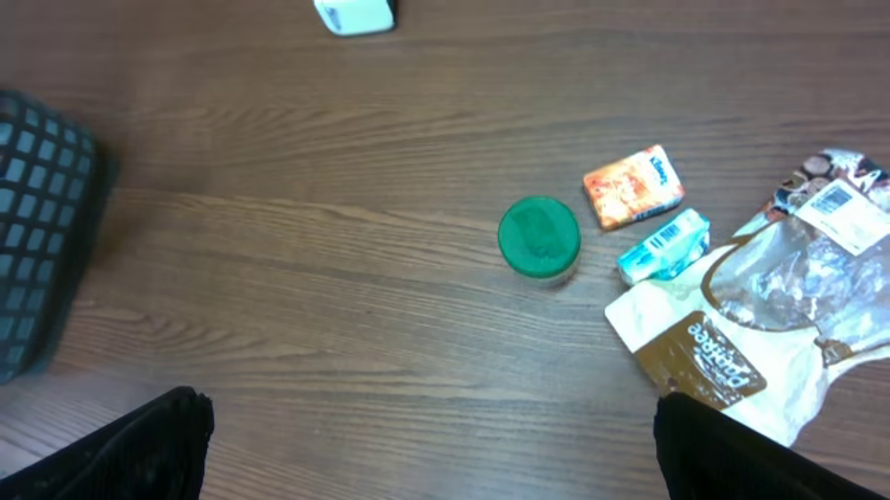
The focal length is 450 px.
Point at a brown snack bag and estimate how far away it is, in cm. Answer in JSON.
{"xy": [723, 340], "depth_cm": 33.4}
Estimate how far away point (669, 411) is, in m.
0.092
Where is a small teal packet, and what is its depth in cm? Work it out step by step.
Position in the image: (662, 249)
Endpoints: (625, 282), (708, 222)
Size in pixels = √((708 − 625)² + (282 − 222)²) = 102 px
Physical size ≈ 7.9 cm
Depth = focal length × physical size ÷ size in pixels = 450 × 7.9 ÷ 102 = 34.9 cm
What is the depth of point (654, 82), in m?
0.445
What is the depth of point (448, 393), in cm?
44.1
